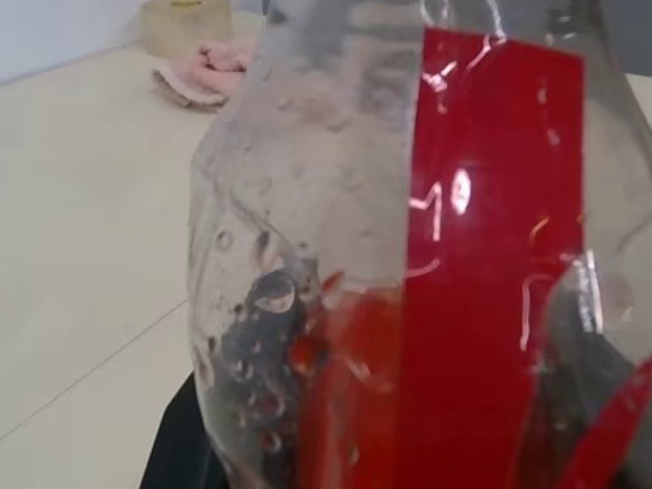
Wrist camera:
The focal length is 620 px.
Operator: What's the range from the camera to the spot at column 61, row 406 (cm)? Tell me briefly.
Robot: About 28 cm.
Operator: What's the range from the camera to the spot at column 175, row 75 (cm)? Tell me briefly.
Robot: About 57 cm.
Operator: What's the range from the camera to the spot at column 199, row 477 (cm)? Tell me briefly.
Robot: About 6 cm.
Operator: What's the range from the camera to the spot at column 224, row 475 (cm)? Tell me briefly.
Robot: About 7 cm.
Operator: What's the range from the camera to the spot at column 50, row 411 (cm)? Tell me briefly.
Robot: About 27 cm.
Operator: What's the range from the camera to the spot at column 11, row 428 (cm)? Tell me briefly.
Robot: About 26 cm.
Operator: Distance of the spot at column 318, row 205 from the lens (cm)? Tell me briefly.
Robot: Approximately 10 cm.
